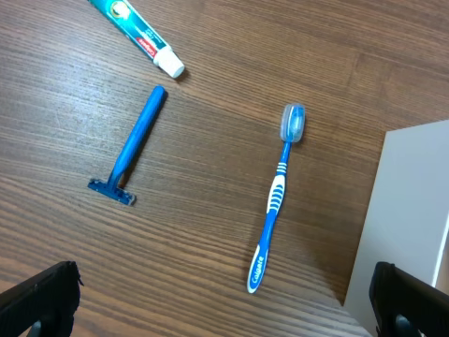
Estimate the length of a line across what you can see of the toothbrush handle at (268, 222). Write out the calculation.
Real size ≈ 12.8 cm
Opposite edges: (251, 292), (284, 162)
Apparent size = √((284 - 251)² + (292 - 162)²) = 134 px
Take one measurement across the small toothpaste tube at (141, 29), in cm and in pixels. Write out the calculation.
Real size ≈ 2.1 cm
Opposite edges: (131, 40), (148, 23)
Apparent size = √((148 - 131)² + (40 - 23)²) = 24 px
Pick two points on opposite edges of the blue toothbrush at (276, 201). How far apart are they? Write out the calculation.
Real size ≈ 17.8 cm
Opposite edges: (257, 289), (297, 104)
Apparent size = √((297 - 257)² + (289 - 104)²) = 189 px
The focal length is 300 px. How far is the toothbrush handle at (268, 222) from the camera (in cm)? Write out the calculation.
Depth = focal length · real size / apparent size = 300 · 12.8 / 134 = 28.7 cm
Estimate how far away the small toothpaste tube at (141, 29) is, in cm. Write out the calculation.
Depth = focal length · real size / apparent size = 300 · 2.1 / 24 = 26.2 cm
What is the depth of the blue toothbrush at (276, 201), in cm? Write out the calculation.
Depth = focal length · real size / apparent size = 300 · 17.8 / 189 = 28.3 cm
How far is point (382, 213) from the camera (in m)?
0.28
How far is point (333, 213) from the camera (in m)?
0.30
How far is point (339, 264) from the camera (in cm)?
30.3
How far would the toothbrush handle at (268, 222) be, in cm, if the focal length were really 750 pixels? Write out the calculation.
Depth = focal length · real size / apparent size = 750 · 12.8 / 134 = 71.6 cm
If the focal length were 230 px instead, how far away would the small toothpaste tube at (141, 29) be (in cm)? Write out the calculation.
Depth = focal length · real size / apparent size = 230 · 2.1 / 24 = 20.1 cm
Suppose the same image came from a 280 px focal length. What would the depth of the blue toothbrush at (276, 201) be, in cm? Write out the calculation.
Depth = focal length · real size / apparent size = 280 · 17.8 / 189 = 26.4 cm
